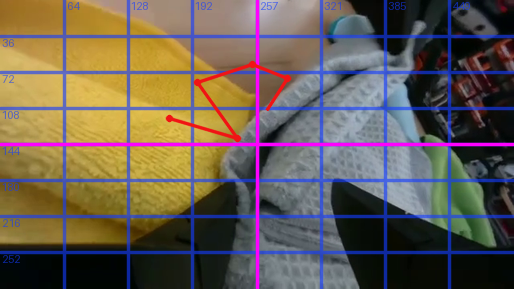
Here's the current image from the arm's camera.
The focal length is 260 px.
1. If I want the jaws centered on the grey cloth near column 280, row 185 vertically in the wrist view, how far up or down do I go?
0.3 cm up.
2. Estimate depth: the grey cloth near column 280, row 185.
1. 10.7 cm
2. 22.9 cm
1.
